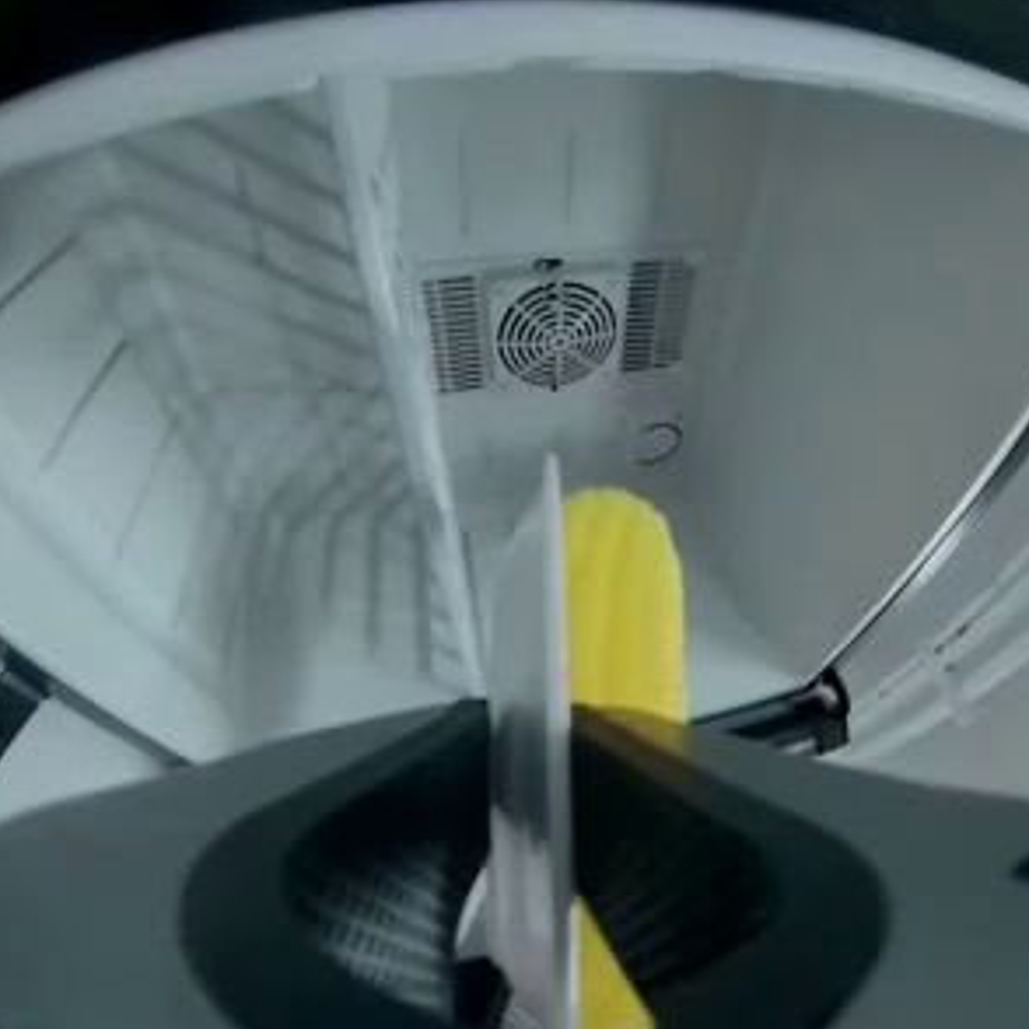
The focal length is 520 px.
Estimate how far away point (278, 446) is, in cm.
36.1
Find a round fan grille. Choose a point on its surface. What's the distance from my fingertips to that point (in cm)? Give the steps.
Where the fingertips would meet: at (574, 692), depth ≈ 11.0 cm
Round fan grille: at (554, 334), depth ≈ 33.6 cm
Ahead = object depth - fingertip depth = 33.6 - 11.0 = 22.6 cm
Right of the fingertips ≈ 0.3 cm
Down from the fingertips ≈ -12.9 cm
Straight-line distance = sqrt(ahead^2 + right^2 + down^2) = sqrt(22.6^2 + 0.3^2 + (-12.9)^2) = 26.0 cm
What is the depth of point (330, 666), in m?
0.35
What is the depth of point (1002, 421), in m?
0.17
